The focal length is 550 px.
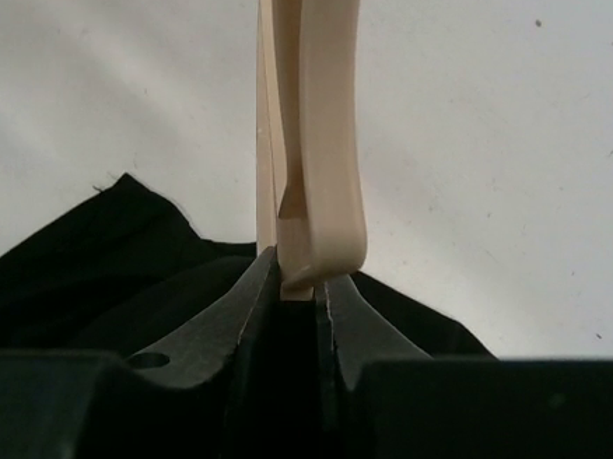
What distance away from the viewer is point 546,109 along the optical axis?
0.45 metres

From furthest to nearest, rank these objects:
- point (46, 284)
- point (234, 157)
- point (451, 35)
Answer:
point (451, 35), point (234, 157), point (46, 284)

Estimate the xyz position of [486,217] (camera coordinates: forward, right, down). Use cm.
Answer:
(43.1, 14.3, -1.0)

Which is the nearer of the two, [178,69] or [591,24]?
[178,69]

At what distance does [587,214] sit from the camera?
17.36 inches

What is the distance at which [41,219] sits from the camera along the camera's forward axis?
1.286 feet

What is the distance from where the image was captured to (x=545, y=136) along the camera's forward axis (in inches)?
17.64

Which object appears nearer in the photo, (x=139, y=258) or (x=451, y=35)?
(x=139, y=258)

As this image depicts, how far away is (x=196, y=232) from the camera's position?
0.40 metres

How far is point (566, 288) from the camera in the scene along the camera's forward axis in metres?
0.43

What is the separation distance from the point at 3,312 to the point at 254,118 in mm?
222

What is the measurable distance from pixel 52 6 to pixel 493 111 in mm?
360

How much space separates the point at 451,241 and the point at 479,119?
106mm

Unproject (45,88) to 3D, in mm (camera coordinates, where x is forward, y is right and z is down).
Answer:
(407, -194, -105)

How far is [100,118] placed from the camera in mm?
408

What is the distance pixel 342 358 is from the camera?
0.255 feet

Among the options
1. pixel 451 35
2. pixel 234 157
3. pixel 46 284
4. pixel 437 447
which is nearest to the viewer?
pixel 437 447

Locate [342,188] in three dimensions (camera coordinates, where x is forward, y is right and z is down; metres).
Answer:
(0.091, 0.006, -0.007)

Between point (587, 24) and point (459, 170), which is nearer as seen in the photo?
point (459, 170)

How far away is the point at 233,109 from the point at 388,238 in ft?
0.51

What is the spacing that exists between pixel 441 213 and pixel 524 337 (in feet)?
0.37

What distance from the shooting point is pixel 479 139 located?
0.44 m

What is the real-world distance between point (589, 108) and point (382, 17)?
195mm
